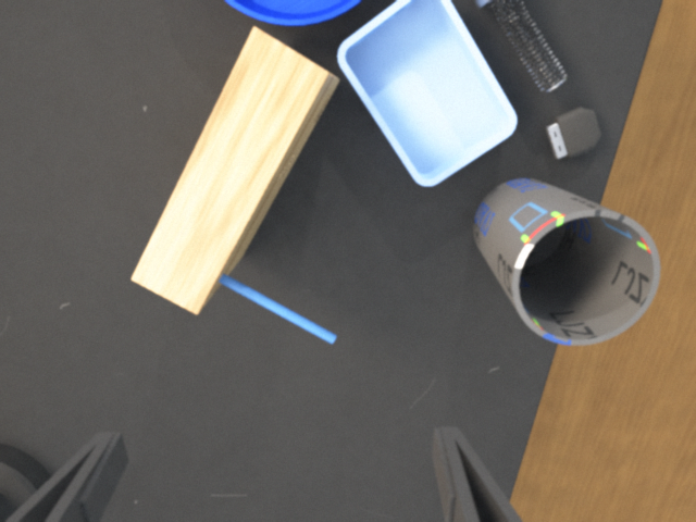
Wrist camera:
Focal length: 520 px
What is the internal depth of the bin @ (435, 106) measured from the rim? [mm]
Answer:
21
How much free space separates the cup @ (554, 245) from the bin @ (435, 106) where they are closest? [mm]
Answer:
27
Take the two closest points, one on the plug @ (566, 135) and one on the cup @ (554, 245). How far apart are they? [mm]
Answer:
16
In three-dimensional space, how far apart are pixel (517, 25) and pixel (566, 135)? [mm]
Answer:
70
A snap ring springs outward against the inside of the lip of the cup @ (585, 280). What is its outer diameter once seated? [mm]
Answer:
59
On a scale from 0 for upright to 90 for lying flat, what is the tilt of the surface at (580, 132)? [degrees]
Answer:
90
